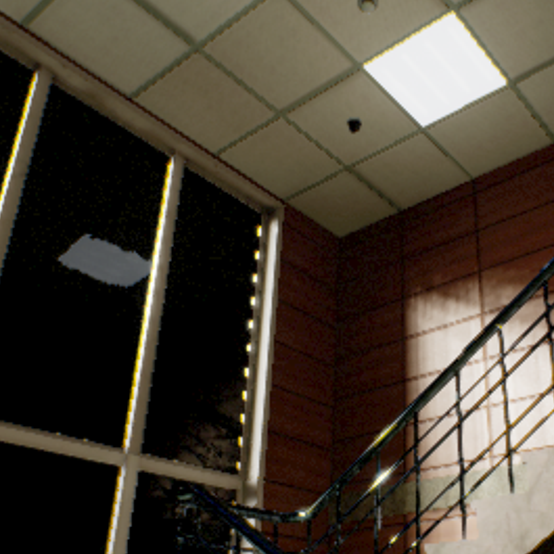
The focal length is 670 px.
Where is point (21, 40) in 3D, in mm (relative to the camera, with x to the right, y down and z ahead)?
(-2011, -1902, 6380)

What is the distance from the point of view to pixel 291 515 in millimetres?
3796

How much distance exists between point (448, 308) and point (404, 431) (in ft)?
4.56

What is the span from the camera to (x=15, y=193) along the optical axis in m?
5.96

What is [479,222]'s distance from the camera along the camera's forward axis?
7.08 metres

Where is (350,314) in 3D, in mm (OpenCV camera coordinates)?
(923, 480, 7993)

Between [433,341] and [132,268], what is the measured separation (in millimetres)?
3034

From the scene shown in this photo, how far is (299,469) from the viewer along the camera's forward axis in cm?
689

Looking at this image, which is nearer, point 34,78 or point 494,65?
point 494,65

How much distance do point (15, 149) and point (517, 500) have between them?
5.03 m

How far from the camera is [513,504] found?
2745mm

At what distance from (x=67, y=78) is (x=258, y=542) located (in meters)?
5.10

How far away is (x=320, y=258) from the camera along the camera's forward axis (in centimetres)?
830

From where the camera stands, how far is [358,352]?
7.64 metres

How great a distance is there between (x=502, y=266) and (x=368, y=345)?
1813 millimetres

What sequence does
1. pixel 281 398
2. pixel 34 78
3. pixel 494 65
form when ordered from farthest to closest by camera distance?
pixel 281 398
pixel 34 78
pixel 494 65

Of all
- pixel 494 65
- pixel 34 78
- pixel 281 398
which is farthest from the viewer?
pixel 281 398

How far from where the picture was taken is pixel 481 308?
659 centimetres

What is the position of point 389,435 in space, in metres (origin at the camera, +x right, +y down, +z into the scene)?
(0.63, 0.87, 3.53)

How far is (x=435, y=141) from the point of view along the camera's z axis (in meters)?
6.96

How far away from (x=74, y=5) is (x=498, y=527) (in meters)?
5.34

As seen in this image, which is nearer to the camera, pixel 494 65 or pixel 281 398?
pixel 494 65
